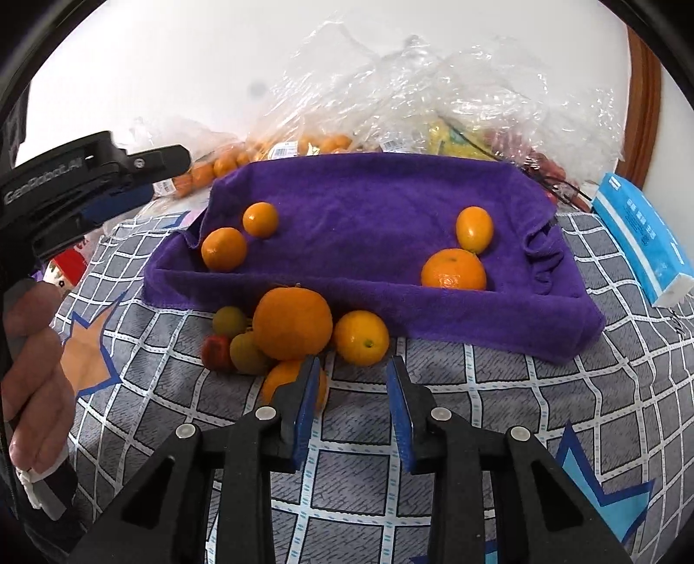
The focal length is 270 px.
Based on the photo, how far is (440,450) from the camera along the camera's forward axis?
2.47 inches

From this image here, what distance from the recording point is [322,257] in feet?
0.70

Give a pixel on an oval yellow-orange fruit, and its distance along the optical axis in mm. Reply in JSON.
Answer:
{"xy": [474, 228], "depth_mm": 186}

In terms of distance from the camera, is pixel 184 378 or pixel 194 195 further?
pixel 194 195

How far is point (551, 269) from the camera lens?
161mm

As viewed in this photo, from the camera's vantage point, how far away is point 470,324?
0.473ft

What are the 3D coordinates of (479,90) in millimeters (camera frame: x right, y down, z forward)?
(150, -241, 219)

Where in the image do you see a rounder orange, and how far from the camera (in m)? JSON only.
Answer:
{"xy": [453, 270], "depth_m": 0.151}

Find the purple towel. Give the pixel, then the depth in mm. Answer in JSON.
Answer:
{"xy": [368, 207], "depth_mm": 255}

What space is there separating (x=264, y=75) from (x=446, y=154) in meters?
0.33

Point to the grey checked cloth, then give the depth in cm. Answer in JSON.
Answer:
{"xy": [476, 411], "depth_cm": 12.5}

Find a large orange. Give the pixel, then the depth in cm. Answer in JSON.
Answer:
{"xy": [293, 323], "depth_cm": 13.0}

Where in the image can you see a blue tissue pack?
(641, 246)

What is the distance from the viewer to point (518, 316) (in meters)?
0.13

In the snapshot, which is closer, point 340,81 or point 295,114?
point 340,81

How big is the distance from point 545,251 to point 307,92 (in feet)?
1.18

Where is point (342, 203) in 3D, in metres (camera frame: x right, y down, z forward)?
(-0.009, -0.094, 0.265)

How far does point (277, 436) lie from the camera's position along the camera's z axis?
69 millimetres

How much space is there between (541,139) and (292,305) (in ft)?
1.22

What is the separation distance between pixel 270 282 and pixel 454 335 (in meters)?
0.12

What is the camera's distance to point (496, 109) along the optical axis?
0.22 m

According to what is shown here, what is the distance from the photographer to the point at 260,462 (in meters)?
0.06

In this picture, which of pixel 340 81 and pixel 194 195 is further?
pixel 194 195
